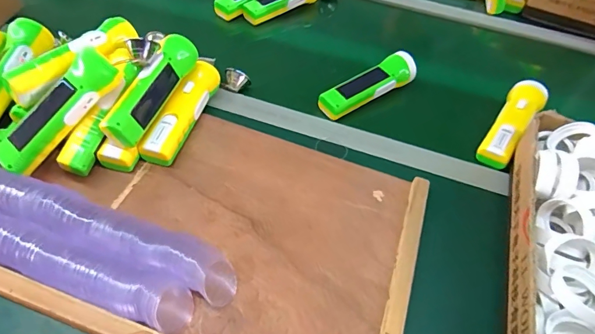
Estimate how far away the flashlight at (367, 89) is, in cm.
60.2
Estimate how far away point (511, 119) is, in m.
0.549
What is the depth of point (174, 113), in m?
0.500
